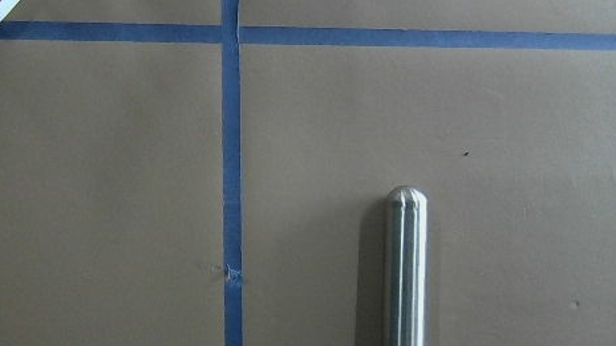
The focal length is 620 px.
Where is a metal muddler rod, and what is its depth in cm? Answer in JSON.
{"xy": [406, 202], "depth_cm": 34.1}
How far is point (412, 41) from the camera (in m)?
0.35
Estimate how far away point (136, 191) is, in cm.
33.5
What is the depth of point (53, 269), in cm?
33.0
